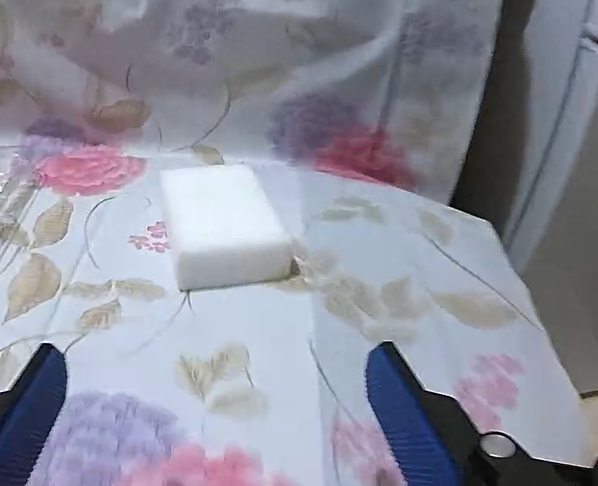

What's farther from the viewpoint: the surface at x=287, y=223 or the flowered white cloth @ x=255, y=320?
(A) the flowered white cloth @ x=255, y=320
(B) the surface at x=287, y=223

B

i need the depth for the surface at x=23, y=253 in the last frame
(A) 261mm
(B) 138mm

A

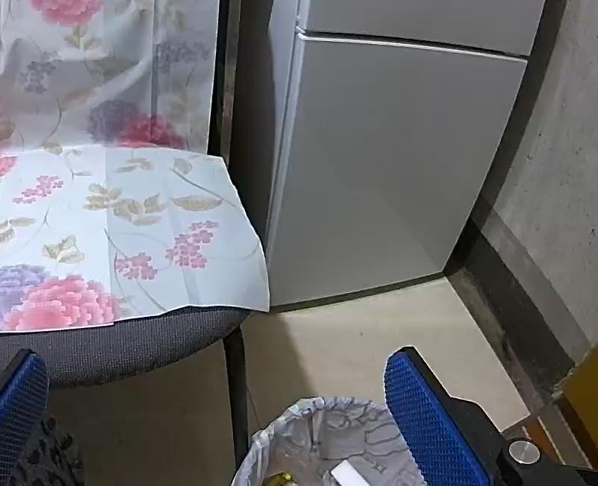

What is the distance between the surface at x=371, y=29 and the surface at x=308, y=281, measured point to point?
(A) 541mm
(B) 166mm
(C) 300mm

A

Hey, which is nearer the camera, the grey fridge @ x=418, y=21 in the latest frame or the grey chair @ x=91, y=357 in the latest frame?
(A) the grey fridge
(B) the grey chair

B

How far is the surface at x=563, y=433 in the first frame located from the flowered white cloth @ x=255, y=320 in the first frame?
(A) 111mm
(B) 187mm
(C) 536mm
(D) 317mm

B

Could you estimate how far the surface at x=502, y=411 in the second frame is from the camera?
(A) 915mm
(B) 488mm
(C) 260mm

A

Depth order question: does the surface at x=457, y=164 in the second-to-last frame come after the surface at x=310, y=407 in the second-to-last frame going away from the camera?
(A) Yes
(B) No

A

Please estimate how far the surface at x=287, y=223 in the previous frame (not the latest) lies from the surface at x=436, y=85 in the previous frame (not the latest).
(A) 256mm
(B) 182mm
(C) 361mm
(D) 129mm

B

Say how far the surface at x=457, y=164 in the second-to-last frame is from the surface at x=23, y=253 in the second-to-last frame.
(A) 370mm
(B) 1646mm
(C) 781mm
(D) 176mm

A

